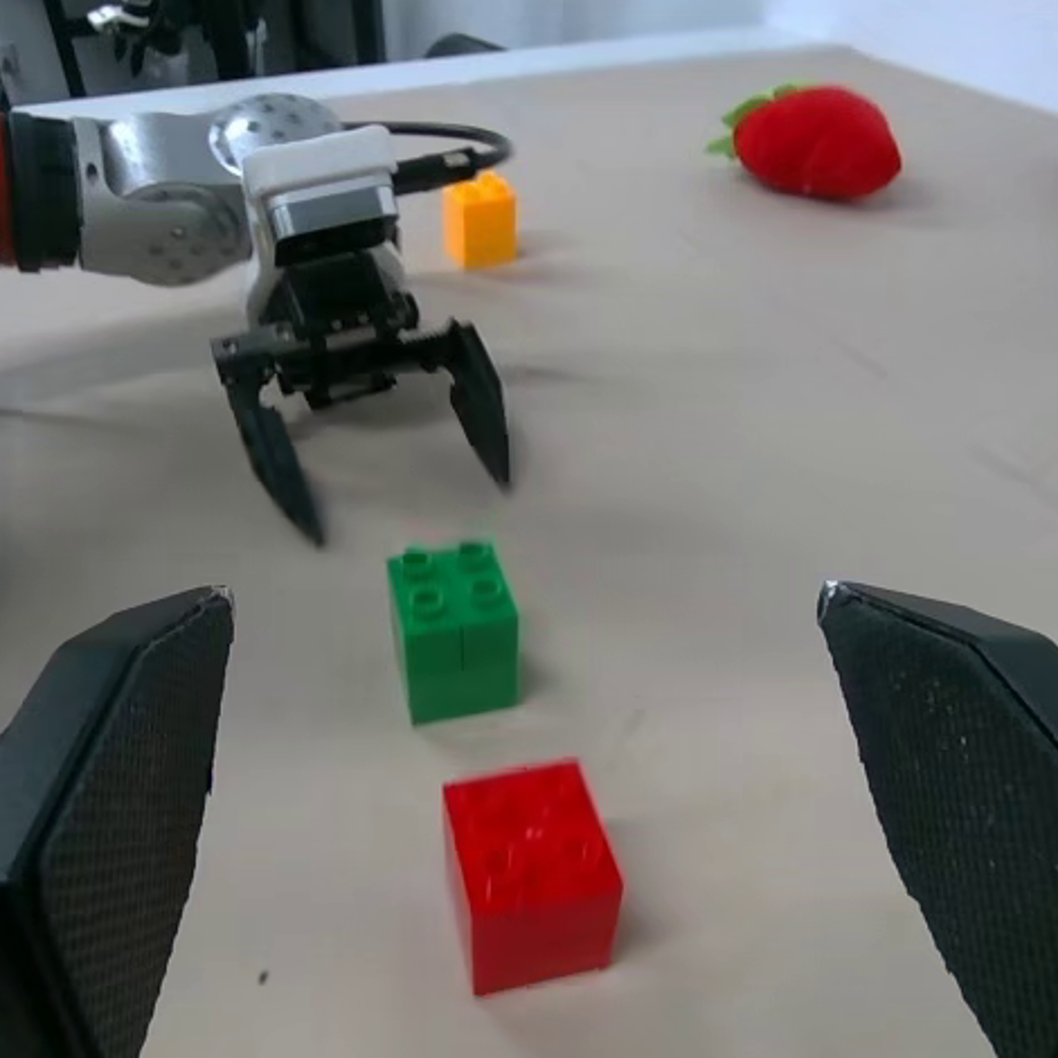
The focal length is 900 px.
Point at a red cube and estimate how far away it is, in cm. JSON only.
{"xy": [527, 872], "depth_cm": 16.3}
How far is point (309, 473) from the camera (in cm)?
33.1
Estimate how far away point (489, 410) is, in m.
0.33
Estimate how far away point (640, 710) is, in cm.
23.8
